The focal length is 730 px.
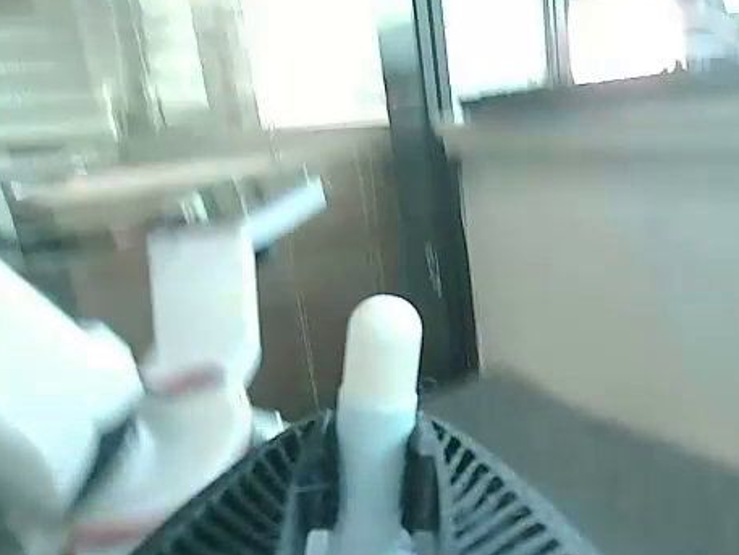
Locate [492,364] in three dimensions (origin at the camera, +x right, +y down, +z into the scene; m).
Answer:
(0.136, 0.097, 0.800)

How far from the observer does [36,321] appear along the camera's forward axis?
0.144 metres

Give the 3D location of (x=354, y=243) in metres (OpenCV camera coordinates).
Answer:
(-0.015, -0.035, 0.764)

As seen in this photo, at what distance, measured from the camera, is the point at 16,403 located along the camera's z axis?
14.0cm

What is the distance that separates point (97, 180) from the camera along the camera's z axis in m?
0.640

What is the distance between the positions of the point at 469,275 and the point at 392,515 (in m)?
0.683

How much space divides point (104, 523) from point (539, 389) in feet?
2.083

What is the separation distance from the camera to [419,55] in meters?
0.756

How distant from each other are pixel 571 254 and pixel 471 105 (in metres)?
0.167

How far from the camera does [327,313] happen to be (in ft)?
2.487

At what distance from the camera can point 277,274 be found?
0.728m

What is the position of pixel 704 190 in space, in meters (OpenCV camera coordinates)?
(0.244, -0.064, 0.519)

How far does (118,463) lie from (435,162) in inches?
25.20

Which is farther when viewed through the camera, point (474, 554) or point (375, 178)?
point (375, 178)

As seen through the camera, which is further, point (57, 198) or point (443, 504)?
point (57, 198)

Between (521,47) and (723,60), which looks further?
(521,47)

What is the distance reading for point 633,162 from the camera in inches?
22.34

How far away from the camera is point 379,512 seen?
4.82 inches

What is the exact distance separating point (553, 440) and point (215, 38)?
472 millimetres

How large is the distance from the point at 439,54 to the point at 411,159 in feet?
0.363

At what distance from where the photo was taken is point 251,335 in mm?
183

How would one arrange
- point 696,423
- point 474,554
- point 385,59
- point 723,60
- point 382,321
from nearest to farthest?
point 474,554, point 382,321, point 723,60, point 696,423, point 385,59

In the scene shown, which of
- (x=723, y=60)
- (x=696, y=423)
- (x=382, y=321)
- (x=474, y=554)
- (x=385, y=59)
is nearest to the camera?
(x=474, y=554)
